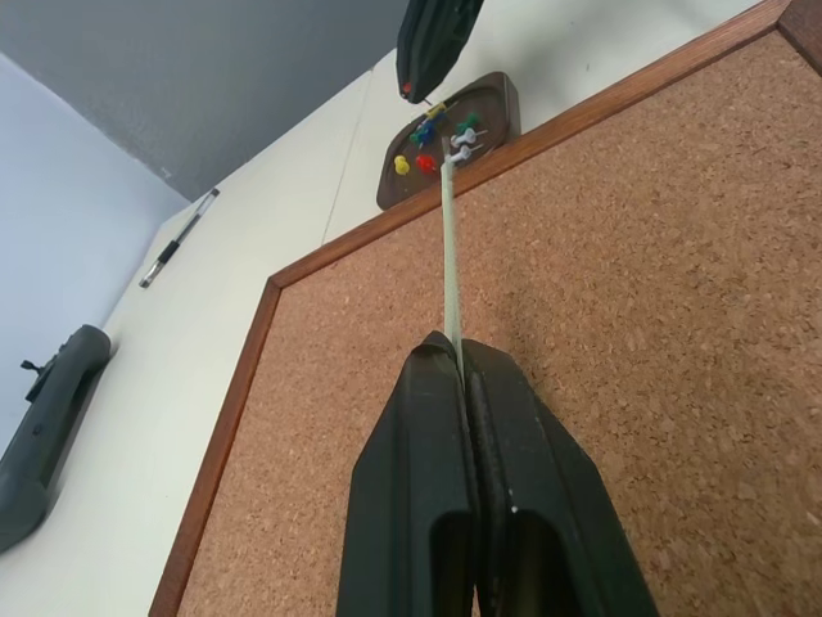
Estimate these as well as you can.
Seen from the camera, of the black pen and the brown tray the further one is the black pen.
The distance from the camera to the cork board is 14.7 centimeters.
